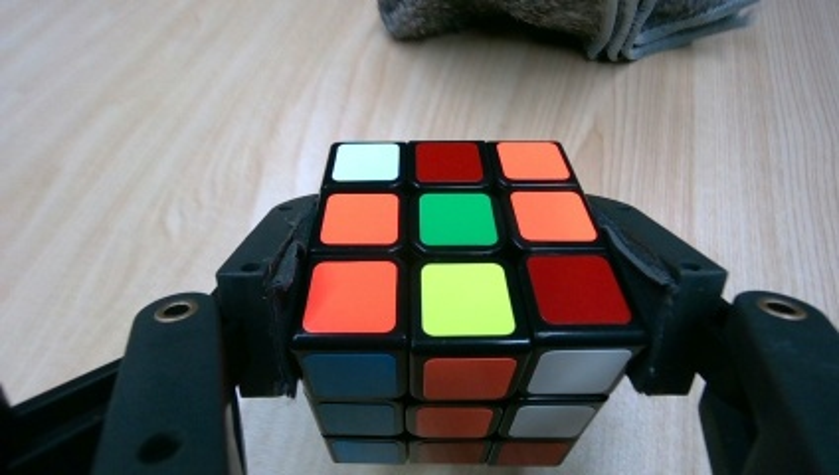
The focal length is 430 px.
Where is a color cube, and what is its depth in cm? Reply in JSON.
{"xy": [467, 341], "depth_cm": 7.2}
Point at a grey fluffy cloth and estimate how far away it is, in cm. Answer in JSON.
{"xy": [624, 28], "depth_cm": 18.6}
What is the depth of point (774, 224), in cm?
15.3
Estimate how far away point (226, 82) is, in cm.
22.2
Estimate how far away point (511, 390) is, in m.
0.080
